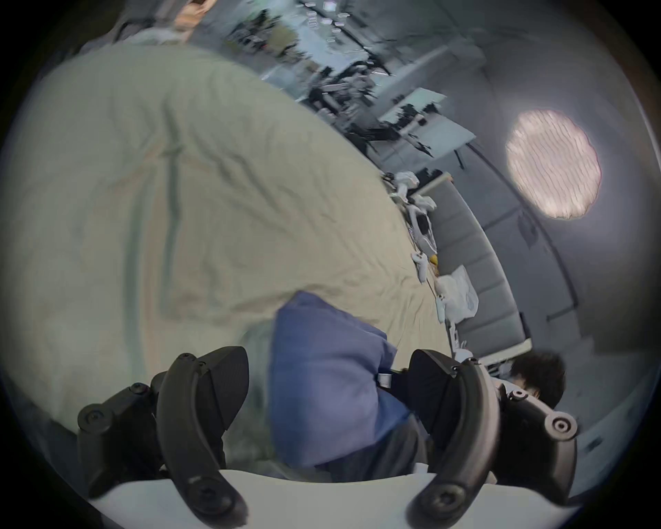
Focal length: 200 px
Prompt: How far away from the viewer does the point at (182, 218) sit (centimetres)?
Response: About 16.3 cm.

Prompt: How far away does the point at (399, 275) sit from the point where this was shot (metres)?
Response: About 0.529 m.

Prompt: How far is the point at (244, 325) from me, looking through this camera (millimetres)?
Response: About 170 mm.

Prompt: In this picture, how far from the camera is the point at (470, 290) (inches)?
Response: About 32.5 in.

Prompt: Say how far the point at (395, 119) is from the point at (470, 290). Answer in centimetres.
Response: About 265.2 cm.

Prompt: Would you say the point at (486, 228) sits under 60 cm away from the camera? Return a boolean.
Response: False

